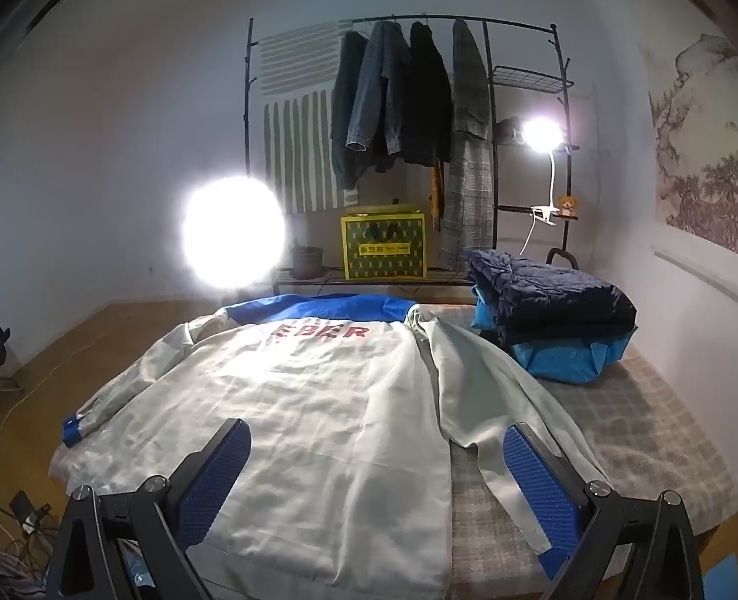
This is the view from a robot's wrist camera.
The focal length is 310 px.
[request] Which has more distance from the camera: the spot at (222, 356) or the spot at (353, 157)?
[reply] the spot at (353, 157)
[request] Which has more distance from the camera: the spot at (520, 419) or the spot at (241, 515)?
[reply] the spot at (520, 419)
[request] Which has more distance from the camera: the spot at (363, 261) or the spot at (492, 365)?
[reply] the spot at (363, 261)
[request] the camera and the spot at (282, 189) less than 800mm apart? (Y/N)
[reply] N
